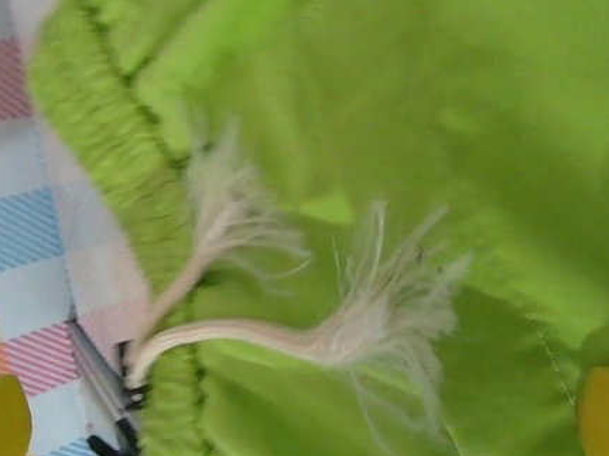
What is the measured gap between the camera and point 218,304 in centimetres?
17.0

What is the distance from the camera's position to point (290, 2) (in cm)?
13.6

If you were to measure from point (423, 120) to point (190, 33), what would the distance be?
0.074 m

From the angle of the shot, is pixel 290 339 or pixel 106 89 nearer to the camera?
pixel 290 339

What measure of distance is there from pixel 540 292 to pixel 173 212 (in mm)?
122

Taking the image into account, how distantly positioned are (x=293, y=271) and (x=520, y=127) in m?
0.072

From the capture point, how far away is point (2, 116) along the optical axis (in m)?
0.607

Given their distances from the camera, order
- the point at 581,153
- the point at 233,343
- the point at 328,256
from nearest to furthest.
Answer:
the point at 581,153, the point at 328,256, the point at 233,343

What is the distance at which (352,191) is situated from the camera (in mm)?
130

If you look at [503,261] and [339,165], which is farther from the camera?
[339,165]

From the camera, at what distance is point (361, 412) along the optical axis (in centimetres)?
14.1

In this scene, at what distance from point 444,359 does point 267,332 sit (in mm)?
49

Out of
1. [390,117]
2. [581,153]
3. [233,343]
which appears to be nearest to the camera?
[581,153]

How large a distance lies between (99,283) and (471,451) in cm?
42.7

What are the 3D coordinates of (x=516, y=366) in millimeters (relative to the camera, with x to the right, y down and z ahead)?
(41, 27, 109)

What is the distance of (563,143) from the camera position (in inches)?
3.75

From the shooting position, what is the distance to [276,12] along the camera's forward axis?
0.139 metres

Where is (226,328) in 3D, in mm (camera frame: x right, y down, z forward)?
(-22, 28, 158)

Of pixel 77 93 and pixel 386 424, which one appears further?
pixel 77 93

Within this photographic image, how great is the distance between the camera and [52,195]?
1.858 feet

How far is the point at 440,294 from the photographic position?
119 mm

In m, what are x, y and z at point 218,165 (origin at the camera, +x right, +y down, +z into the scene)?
(-0.026, -0.018, 0.163)
